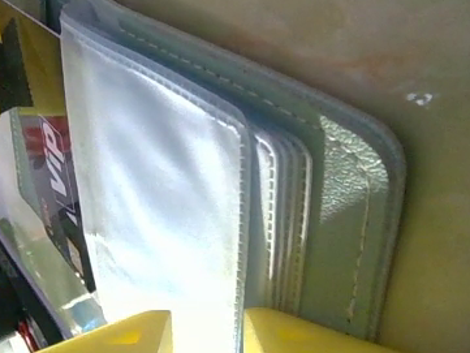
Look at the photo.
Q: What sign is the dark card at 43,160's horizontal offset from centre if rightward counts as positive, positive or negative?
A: negative
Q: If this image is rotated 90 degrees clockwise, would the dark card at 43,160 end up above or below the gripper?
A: above
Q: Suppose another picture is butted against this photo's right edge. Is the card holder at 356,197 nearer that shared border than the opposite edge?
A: yes
